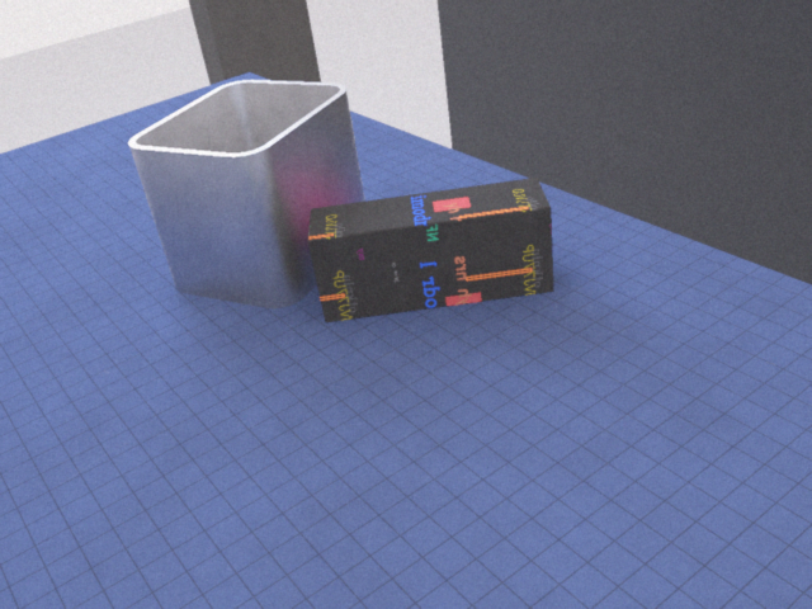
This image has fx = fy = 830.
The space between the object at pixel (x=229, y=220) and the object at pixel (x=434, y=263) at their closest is 0.01 m.
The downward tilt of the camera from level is 33°.
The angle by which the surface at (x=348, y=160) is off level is 90°.
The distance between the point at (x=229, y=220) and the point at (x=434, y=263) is 0.13 m.
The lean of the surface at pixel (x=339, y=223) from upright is 90°.
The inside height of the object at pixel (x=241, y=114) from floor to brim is 0.10 m.
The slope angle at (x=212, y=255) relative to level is 90°.
